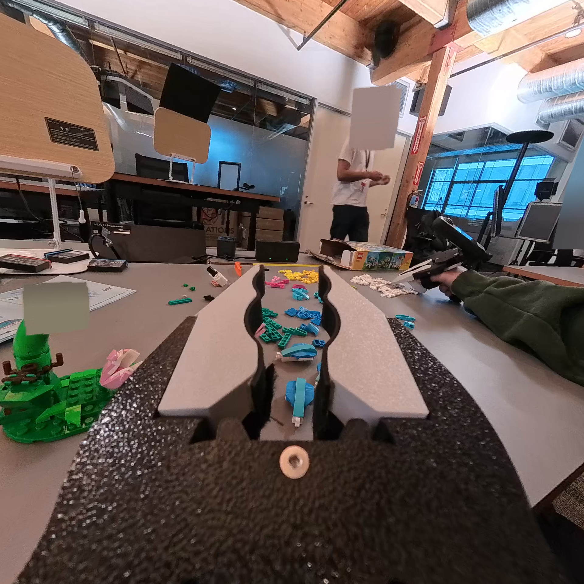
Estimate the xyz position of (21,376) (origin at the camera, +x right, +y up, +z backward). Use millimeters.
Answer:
(-159, -50, -144)

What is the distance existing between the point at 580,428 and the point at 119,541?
36.3 cm

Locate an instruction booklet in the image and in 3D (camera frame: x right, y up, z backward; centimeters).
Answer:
[107, 292], at (-27.3, -0.1, -36.3)

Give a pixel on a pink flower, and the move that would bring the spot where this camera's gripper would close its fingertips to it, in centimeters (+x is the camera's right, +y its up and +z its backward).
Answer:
(120,368), offset (-12.5, -7.1, -2.6)

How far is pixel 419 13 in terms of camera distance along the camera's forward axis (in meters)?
2.795

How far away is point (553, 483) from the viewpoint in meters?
0.173

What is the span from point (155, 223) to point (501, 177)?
6380mm

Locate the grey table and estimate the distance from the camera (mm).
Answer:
(474, 364), 314 mm

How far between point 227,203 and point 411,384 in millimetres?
1890

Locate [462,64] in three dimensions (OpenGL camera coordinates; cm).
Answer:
(286.6, 382.6, -411.2)

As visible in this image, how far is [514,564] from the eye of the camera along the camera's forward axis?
3.8 cm

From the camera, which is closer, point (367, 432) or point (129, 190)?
point (367, 432)

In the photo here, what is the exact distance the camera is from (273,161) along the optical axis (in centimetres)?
394.7

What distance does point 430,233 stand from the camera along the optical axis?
100.41 inches

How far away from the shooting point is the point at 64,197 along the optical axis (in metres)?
1.448

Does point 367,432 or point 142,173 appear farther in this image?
point 142,173

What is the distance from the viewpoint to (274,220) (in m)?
4.266

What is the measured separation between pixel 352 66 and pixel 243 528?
17.405 ft

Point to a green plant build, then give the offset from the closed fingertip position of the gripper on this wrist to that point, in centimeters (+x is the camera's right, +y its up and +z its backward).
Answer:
(41, 401), offset (-15.3, -8.2, 0.3)

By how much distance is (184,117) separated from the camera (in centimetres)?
142.6

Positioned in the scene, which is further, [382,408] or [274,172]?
[274,172]

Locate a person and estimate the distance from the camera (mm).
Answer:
(351, 196), 2352 mm
